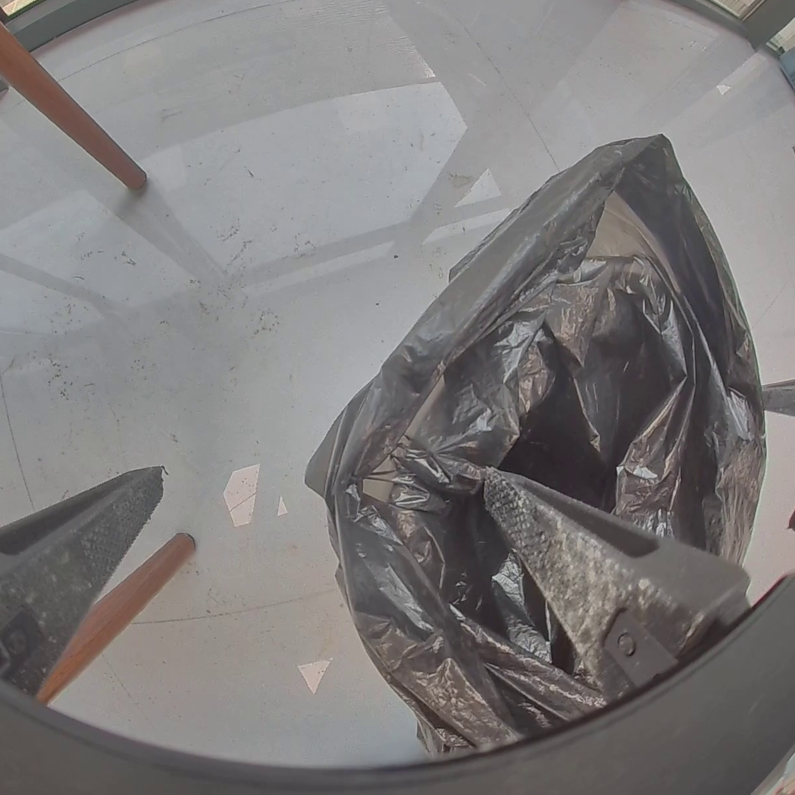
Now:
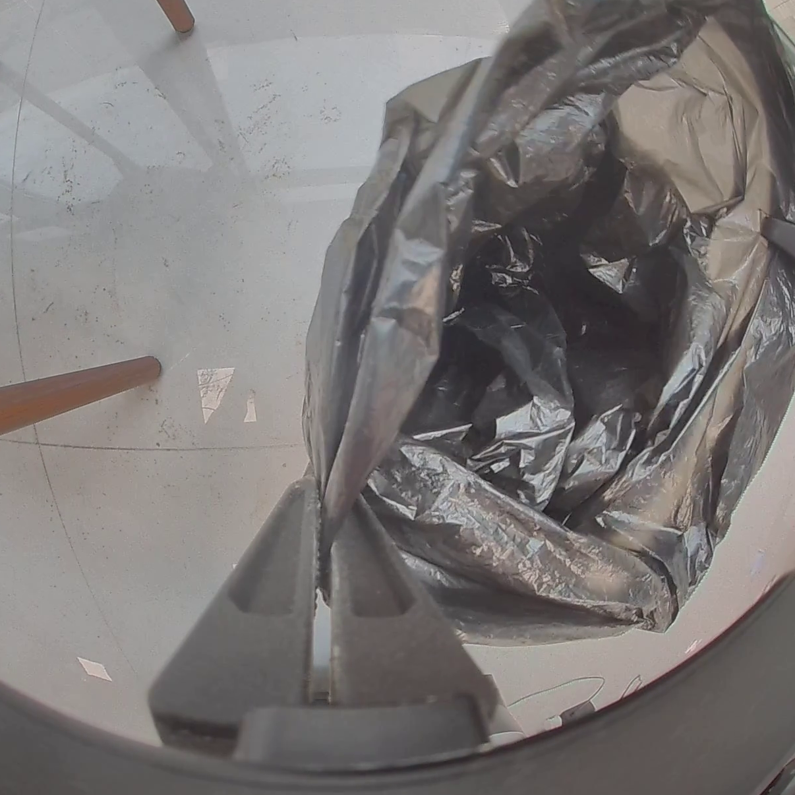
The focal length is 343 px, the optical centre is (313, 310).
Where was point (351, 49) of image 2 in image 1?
[308, 171]
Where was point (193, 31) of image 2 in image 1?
[146, 186]
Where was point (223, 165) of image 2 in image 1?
[208, 326]
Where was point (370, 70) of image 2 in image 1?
[332, 190]
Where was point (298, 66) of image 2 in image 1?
[260, 203]
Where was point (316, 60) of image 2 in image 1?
[276, 193]
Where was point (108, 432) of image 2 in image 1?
[153, 606]
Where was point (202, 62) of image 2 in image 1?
[162, 218]
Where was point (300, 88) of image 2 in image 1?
[267, 226]
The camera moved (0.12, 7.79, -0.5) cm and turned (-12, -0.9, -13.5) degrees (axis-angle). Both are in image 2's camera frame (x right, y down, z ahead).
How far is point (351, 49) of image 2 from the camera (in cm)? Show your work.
Same point in image 1: (308, 171)
Lens distortion: too large to triangulate
Depth ≈ 34.6 cm
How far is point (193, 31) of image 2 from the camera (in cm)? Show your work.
Same point in image 1: (146, 186)
Lens distortion: too large to triangulate
Depth ≈ 34.1 cm
